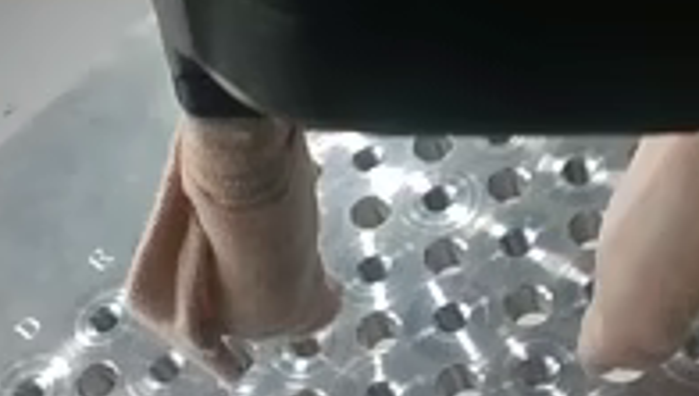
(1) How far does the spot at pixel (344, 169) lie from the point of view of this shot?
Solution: 9.0 in
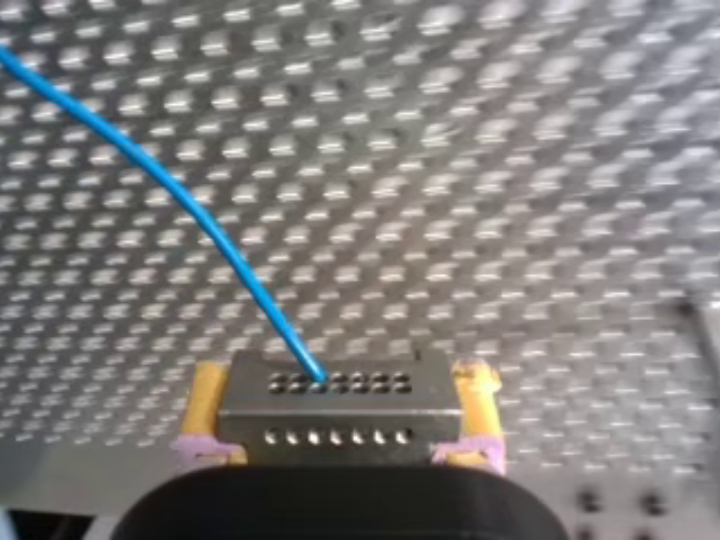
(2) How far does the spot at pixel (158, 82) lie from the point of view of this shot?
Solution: 10.4 in
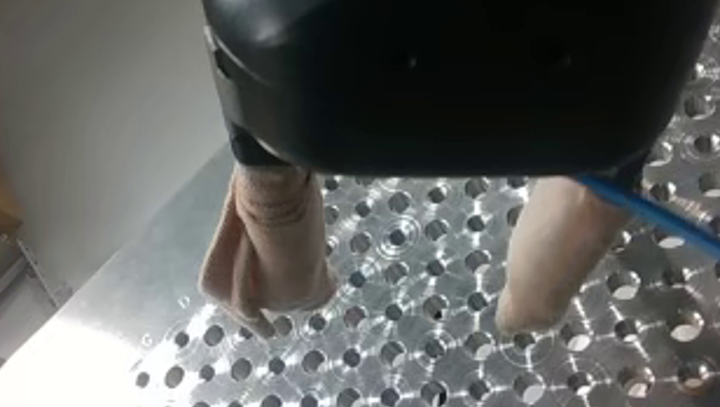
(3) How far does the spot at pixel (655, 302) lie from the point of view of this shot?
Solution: 7.6 in
